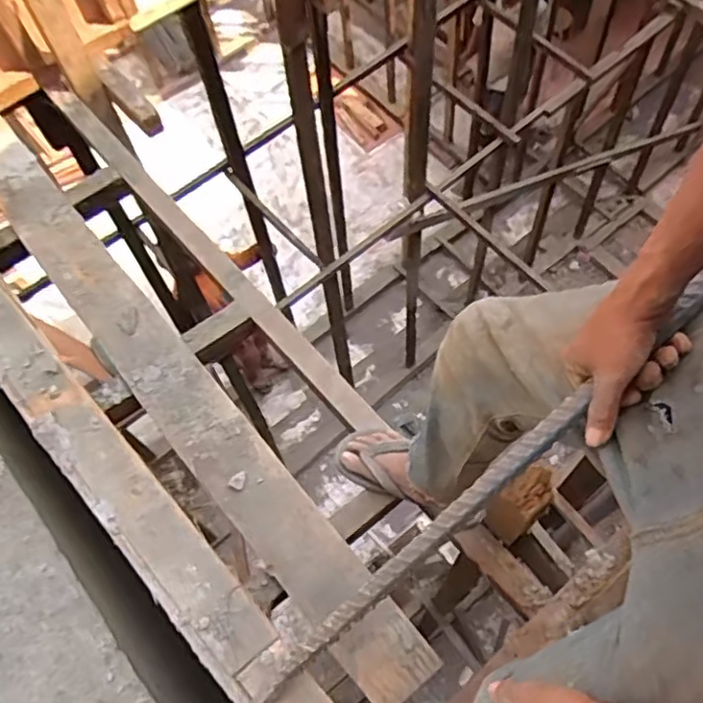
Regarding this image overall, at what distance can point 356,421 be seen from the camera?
117.9 cm

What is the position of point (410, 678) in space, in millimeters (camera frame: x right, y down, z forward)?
(90, 497, 926)

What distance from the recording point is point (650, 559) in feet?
1.514

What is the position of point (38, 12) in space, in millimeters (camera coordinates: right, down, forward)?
(-664, -715, 1467)

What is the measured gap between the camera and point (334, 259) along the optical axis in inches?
110.42

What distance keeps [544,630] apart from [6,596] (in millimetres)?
708

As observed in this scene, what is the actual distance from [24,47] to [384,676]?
153.9 cm

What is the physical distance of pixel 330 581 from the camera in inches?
39.26

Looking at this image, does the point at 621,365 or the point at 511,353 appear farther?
the point at 511,353

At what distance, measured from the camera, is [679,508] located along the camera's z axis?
0.466 meters

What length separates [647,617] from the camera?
0.441 m

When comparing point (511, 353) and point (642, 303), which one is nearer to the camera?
point (642, 303)

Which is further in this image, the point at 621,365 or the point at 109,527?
the point at 109,527

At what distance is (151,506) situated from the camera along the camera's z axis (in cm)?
69.0

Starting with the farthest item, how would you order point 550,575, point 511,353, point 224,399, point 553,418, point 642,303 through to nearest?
1. point 224,399
2. point 550,575
3. point 511,353
4. point 553,418
5. point 642,303

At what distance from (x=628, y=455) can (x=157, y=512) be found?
1.569 ft

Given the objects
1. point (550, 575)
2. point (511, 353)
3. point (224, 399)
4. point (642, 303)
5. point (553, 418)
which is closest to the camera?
point (642, 303)

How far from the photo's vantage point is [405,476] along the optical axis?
39.86 inches

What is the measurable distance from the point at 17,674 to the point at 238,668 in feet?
0.746

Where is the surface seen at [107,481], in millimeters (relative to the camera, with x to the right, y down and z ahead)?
(-265, 145, 698)

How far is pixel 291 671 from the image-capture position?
56.2cm

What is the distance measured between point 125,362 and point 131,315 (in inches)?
4.15

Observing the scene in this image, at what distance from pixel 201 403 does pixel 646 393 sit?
826 millimetres
